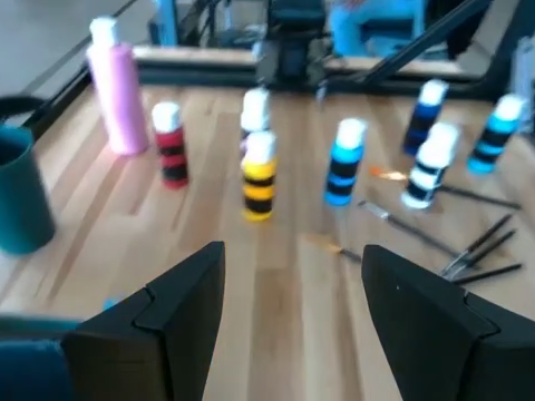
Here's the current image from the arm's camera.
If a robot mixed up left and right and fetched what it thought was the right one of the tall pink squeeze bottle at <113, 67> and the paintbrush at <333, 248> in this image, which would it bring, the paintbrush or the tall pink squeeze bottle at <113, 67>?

the tall pink squeeze bottle

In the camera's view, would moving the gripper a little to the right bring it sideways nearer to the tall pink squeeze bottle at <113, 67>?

no

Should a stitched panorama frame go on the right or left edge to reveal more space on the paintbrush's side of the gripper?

right

